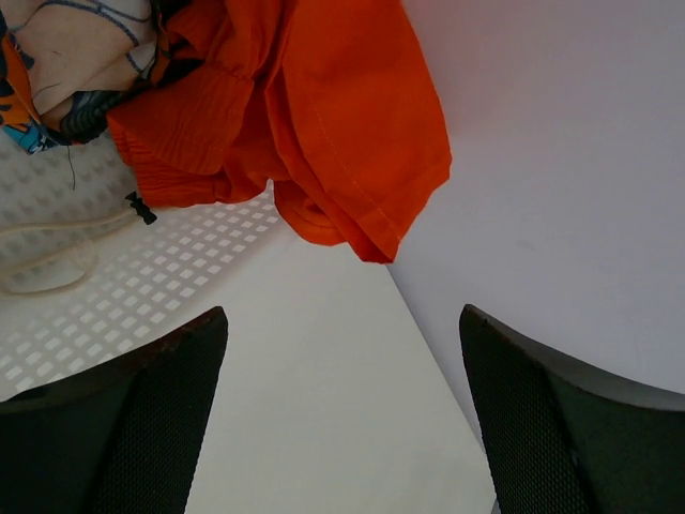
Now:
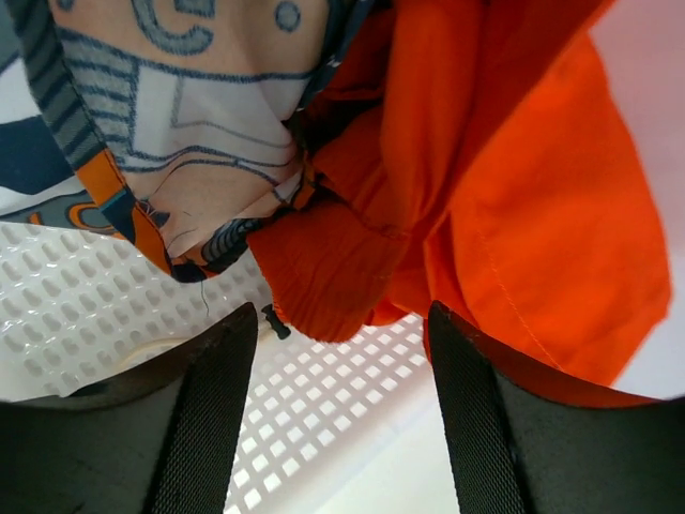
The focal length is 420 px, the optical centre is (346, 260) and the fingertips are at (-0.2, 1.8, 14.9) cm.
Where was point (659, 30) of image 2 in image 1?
out of view
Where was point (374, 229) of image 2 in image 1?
[225, 70]
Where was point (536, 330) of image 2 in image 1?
[357, 178]
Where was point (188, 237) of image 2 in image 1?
[53, 92]
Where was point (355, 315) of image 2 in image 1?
[217, 144]
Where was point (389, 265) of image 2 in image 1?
[239, 101]
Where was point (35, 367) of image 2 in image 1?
out of view
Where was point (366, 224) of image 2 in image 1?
[218, 67]
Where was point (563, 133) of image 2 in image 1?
[366, 28]
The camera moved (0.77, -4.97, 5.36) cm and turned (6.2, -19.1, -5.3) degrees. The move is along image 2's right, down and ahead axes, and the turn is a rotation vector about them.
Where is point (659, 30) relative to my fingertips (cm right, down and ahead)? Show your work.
Same point in image 1: out of view, so can't triangulate
Estimated depth ≈ 18.7 cm
Right of the camera ≈ 14.1 cm
Down from the camera ≈ -10.3 cm
From the fingertips = (right, down, depth) - fingertips = (14.1, -10.3, 18.7) - (-0.2, 1.8, 14.9) = (14.3, -12.1, 3.8) cm
Between the fingers? no
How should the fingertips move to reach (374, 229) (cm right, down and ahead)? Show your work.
Same point in image 1: (225, 70)
Lens distortion: small
Without the rotation = (225, 70) rotated by (-6.2, 19.1, 5.3) degrees = (385, 124)
Disparity in y = 124 - 229 = -105 px
Pixels from centre = 124 - 260 = -136 px
Depth = (focal length · move down - pixels from centre · move ahead) / disparity = (420 · (-4.97) - (-136) · 5.36) / (-105) = (-2087.4 - (-728.96)) / (-105) = -1358.44 / (-105) = 12.9 cm
Right of the camera = (x - centre x) · depth / focal length = (374 - 346) · 12.9 / 420 = 0.9 cm
Down from the camera = (y - centre y) · depth / focal length = (229 - 260) · 12.9 / 420 = -1.0 cm
From the fingertips = (right, down, depth) - fingertips = (0.9, -1.0, 12.9) - (-0.2, 1.8, 14.9) = (1.1, -2.8, -2.0) cm
Between the fingers? no
